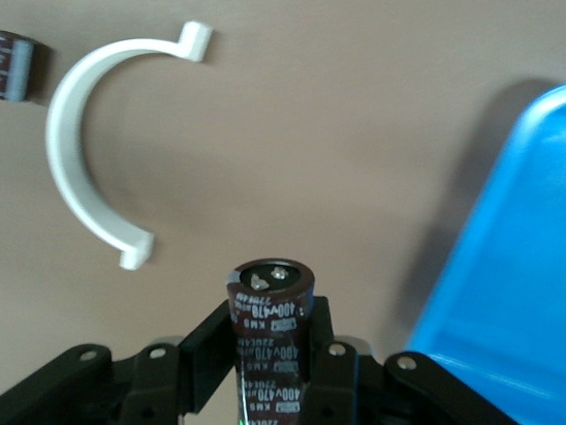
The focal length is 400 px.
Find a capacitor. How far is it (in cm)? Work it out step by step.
Position in the image: (271, 291)
Edges: (237, 341), (308, 341)
Span in pixels = 308 - 237 = 71 px
Actual span ≈ 2.3 cm
Depth = focal length * actual span / span in pixels = 400 * 2.3 / 71 = 13.0 cm
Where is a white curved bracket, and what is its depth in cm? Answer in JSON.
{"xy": [81, 194], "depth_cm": 31.8}
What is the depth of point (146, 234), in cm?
33.3
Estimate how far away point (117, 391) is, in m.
0.104
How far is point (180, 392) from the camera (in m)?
0.093
